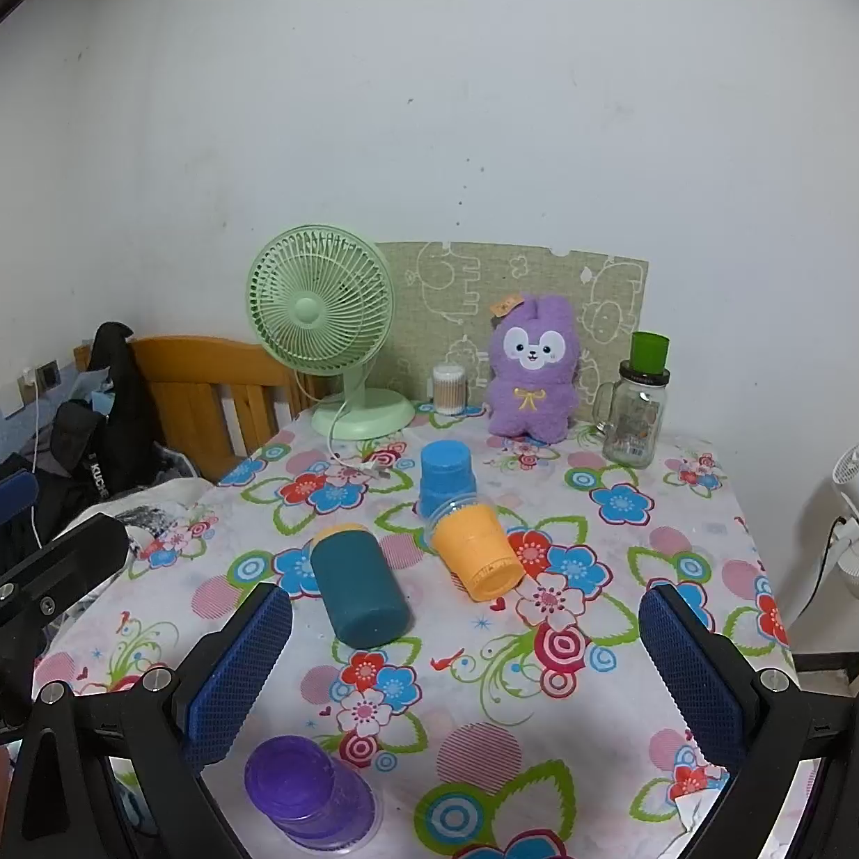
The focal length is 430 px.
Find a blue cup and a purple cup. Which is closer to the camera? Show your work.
Blue cup: at (445, 474), depth ≈ 43.9 cm
Purple cup: at (308, 793), depth ≈ 15.9 cm
Comparison: 15.9 < 43.9
Answer: purple cup
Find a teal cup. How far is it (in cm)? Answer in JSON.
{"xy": [359, 590], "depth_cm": 32.4}
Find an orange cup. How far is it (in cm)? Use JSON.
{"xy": [476, 556], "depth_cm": 36.4}
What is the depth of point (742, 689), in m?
0.061
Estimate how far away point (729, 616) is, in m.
0.348
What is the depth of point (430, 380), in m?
0.737
